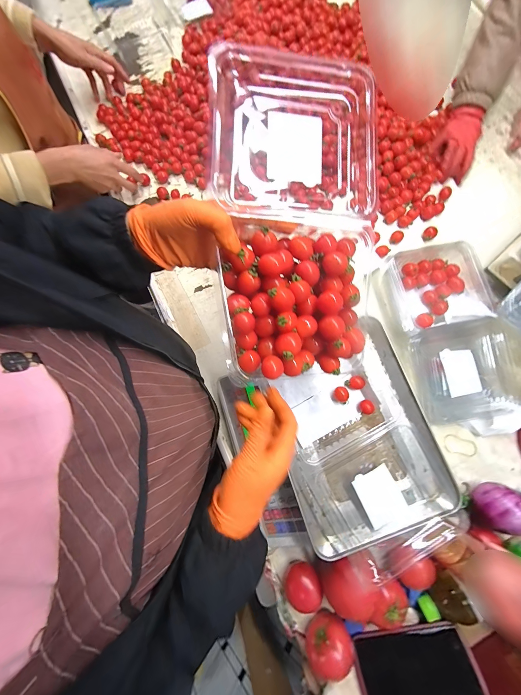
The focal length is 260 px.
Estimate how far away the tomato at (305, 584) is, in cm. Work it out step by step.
Edges: (302, 561), (303, 614)
Physical size ≈ 9.0 cm
Size in pixels = √((303 - 302)² + (614 - 561)²) = 53 px
Distance from the camera = focal length × physical size / size in pixels = 260 × 9.0 / 53 = 44.2 cm
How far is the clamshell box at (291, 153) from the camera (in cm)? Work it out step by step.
Edges: (291, 52), (291, 233)
Physical size ≈ 19.3 cm
Size in pixels = 233 - 52 = 181 px
Distance from the camera = focal length × physical size / size in pixels = 260 × 19.3 / 181 = 27.7 cm
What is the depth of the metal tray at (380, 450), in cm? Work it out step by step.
Edges: (363, 317), (454, 513)
Physical size ≈ 34.9 cm
Size in pixels = √((454 - 363)² + (513 - 317)²) = 216 px
Distance from the camera = focal length × physical size / size in pixels = 260 × 34.9 / 216 = 42.0 cm
